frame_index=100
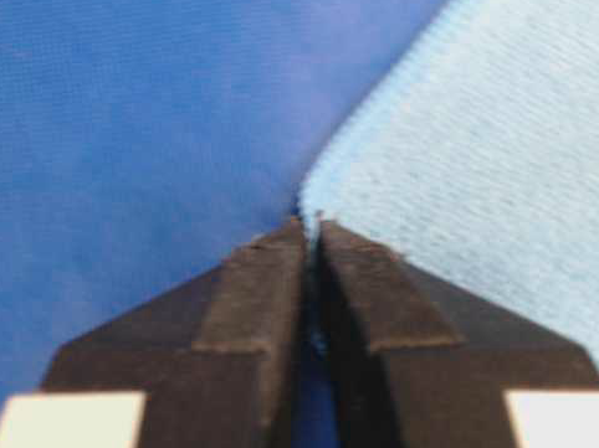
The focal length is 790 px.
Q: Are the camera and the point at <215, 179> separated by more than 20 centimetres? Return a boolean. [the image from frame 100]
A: false
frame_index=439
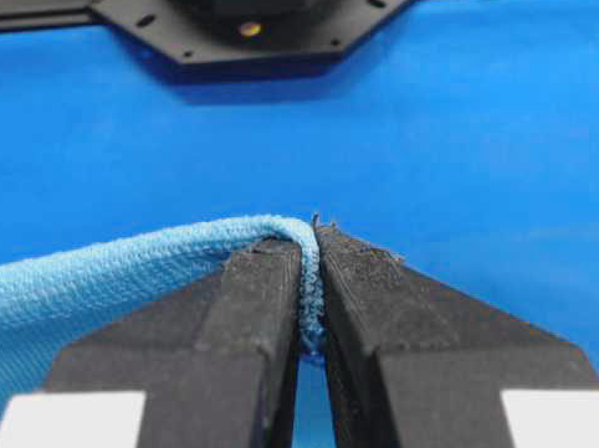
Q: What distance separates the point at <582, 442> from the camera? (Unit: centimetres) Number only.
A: 6.9
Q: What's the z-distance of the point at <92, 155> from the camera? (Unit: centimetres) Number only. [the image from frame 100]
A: 15.5
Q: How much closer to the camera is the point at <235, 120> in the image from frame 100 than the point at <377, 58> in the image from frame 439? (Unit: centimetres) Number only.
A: 27.3
